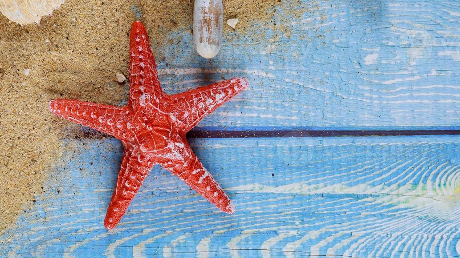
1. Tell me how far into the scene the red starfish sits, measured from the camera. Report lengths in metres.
0.282 meters.
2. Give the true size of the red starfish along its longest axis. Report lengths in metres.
0.114 meters.
